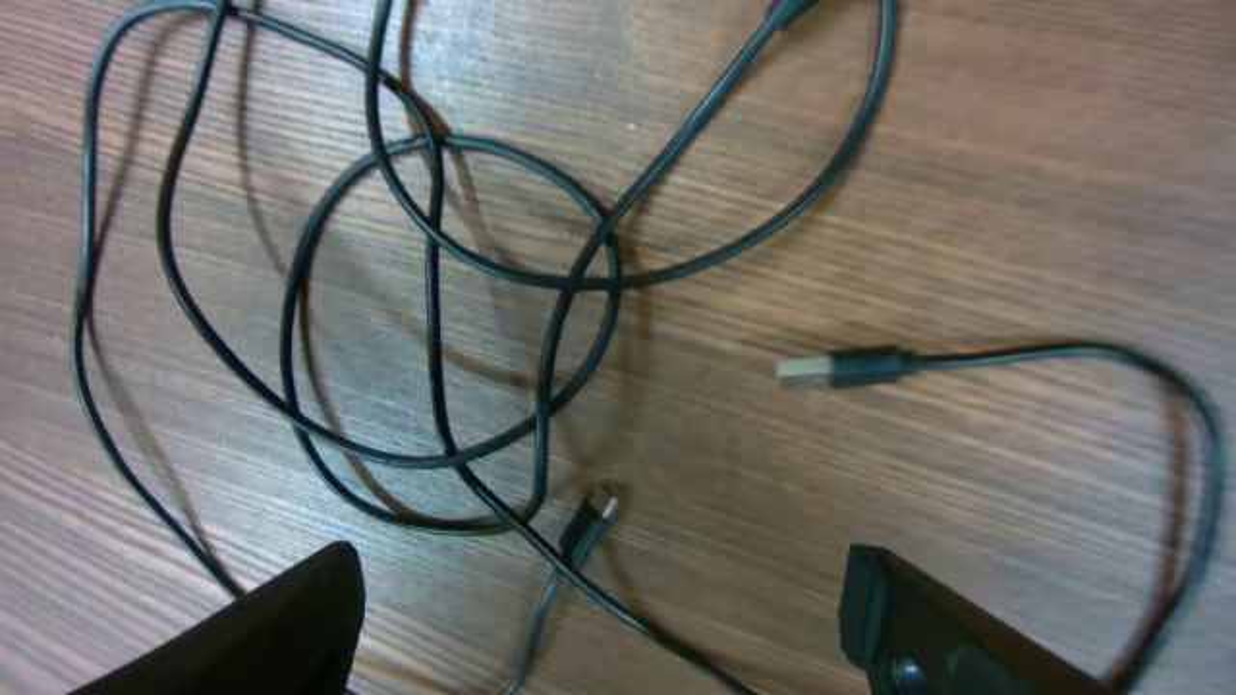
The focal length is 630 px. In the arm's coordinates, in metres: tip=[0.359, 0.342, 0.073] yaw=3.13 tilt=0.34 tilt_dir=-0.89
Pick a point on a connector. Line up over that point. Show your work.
Connector: pixel (873, 365)
Where the gripper would land: (679, 423)
Offset right in the image ≈ 0.049 m
Offset up in the image ≈ 0.021 m
Image right, in the arm's axes = (cos(yaw), sin(yaw)) = (cos(3.13), sin(3.13)) = (-1.000, 0.012)
Image up, in the arm's axes = (-sin(yaw), cos(yaw)) = (-0.012, -1.000)
Move = offset right * image right + offset up * image up = 0.049 * (-1.000, 0.012) + 0.021 * (-0.012, -1.000) = (-0.049, -0.020) m
New position = tip + move = (0.359, 0.342) + (-0.049, -0.020) = (0.310, 0.322) m
Distance to move = sqrt((-0.049)^2 + (-0.020)^2) = 0.053 m
Lined up to begin with (within 0.02 m)? 0.053 >= 0.02, so no
